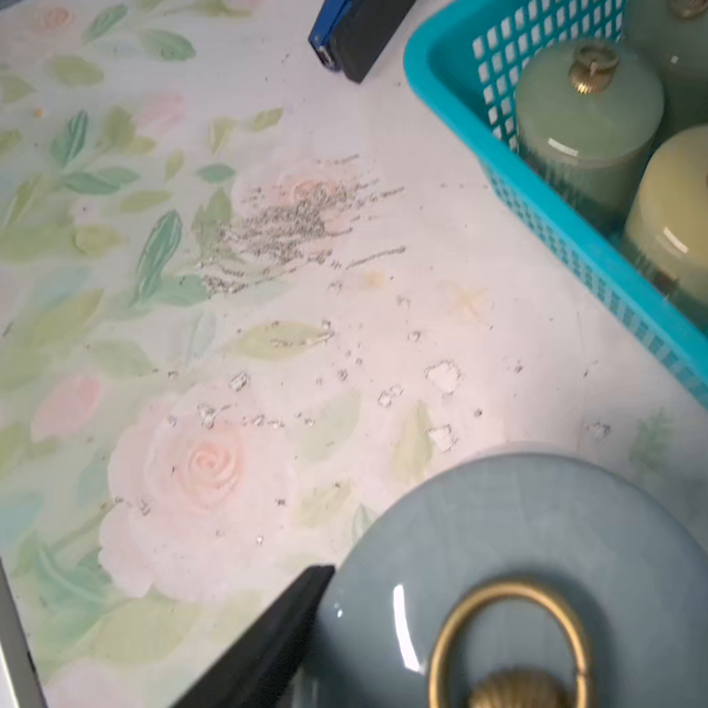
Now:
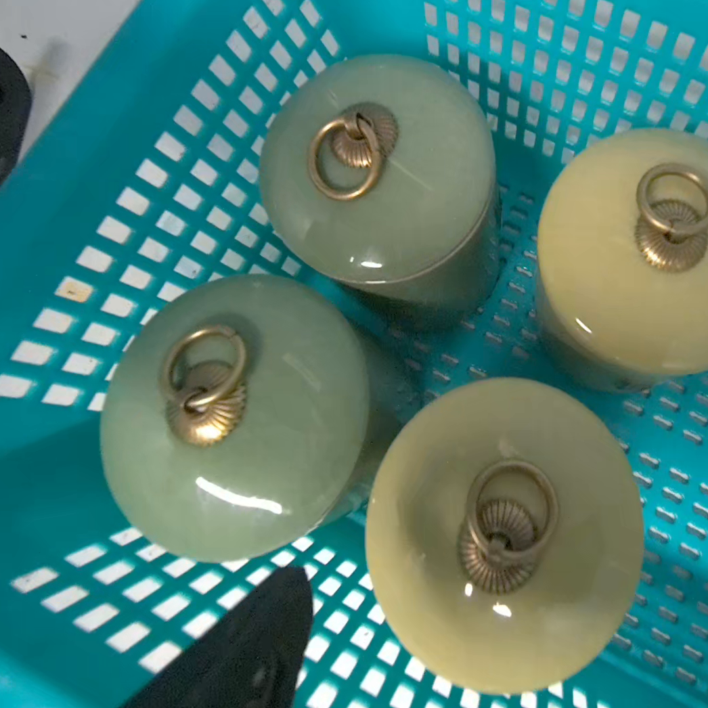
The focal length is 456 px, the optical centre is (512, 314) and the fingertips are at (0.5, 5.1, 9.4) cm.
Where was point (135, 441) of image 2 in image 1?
[545, 80]
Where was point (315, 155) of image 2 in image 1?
out of view
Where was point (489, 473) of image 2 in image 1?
out of view
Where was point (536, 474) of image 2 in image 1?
out of view
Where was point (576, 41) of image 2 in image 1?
out of view
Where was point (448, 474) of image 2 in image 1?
out of view
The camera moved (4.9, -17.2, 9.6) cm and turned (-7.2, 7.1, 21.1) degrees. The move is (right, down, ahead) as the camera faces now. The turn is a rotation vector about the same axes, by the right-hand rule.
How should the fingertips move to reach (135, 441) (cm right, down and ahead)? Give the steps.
Same point in image 1: (545, 80)
Lens distortion: small, but non-square pixels can throw off triangulation
Depth by eye ≈ 13.0 cm
Right of the camera ≈ -10.8 cm
Down from the camera ≈ 3.4 cm
From the fingertips = (right, down, depth) − fingertips = (-10.8, 3.4, 13.0) − (0.5, 5.1, 9.4) = (-11.3, -1.7, 3.6) cm
Between the fingers? no
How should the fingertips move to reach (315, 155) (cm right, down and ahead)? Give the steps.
Same point in image 1: out of view, so can't triangulate
Depth by eye ≈ 14.5 cm
Right of the camera ≈ -6.3 cm
Down from the camera ≈ -4.7 cm
From the fingertips = (right, down, depth) − fingertips = (-6.3, -4.7, 14.5) − (0.5, 5.1, 9.4) = (-6.8, -9.8, 5.1) cm
Between the fingers? no
